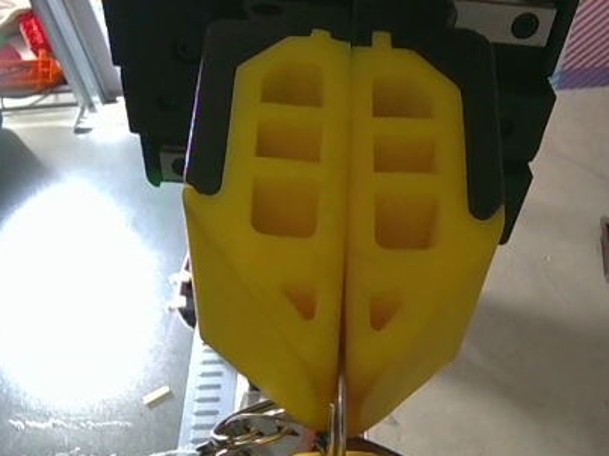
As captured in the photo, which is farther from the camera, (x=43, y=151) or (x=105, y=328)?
(x=43, y=151)

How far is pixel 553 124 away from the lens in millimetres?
623

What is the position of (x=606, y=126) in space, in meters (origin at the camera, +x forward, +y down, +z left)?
(0.612, -0.106, -0.315)

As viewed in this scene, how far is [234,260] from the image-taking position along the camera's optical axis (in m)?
0.086

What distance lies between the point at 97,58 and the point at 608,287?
0.591m

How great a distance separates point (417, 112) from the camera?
0.105 m

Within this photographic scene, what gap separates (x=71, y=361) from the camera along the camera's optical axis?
486mm

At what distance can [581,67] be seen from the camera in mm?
705

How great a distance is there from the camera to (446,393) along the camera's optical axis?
43.1 centimetres

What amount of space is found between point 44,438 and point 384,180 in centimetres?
43.8

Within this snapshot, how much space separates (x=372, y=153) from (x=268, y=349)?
0.114 ft

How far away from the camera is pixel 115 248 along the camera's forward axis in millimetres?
568

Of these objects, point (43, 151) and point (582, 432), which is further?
point (43, 151)

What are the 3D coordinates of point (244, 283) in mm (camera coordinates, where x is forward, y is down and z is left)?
(85, 8, 9)

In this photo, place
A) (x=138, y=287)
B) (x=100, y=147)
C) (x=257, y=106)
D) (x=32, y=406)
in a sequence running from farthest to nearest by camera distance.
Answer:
(x=100, y=147)
(x=138, y=287)
(x=32, y=406)
(x=257, y=106)

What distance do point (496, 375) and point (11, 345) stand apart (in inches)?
15.72

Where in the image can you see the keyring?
(241, 443)

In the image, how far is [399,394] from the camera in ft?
0.288
